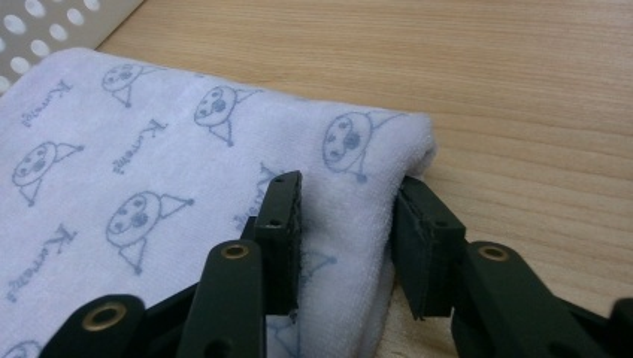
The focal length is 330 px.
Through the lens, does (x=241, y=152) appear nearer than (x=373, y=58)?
Yes

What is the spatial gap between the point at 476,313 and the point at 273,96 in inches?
3.80

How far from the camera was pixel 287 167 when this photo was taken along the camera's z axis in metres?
0.092

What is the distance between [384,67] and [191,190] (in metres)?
0.103

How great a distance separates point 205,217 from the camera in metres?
0.103

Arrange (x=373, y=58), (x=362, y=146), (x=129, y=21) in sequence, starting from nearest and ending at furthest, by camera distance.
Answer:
1. (x=362, y=146)
2. (x=373, y=58)
3. (x=129, y=21)

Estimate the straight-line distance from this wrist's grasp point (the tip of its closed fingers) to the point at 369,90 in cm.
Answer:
6.0

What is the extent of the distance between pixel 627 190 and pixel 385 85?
9.3cm

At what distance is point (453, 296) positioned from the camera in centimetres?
7.1

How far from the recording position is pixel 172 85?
141mm

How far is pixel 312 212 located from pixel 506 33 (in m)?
0.132

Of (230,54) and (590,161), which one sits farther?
(230,54)

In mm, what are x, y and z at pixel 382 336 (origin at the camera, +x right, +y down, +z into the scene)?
(20, 47, 96)

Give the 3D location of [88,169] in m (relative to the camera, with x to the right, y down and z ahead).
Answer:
(-0.087, -0.004, 0.123)

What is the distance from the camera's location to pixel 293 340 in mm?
72

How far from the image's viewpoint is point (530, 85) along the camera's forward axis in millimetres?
131

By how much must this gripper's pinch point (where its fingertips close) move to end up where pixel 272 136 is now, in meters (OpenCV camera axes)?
(-0.024, -0.021, 0.001)

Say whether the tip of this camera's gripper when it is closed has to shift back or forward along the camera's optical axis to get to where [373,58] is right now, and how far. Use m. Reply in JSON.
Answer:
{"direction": "forward", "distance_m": 0.045}

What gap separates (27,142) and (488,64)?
0.657 ft

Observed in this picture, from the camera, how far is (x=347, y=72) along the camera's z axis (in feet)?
0.513

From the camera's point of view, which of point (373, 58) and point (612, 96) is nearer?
point (612, 96)

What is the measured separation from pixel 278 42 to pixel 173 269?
136 mm

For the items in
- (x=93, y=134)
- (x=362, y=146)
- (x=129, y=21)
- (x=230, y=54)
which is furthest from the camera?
(x=129, y=21)

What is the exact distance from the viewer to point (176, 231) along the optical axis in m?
0.102

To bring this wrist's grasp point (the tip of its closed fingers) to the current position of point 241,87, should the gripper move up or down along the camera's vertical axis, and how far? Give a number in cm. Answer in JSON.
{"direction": "up", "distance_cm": 4.3}

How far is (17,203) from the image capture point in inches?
4.75

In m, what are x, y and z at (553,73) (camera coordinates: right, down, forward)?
(0.097, -0.043, 0.131)
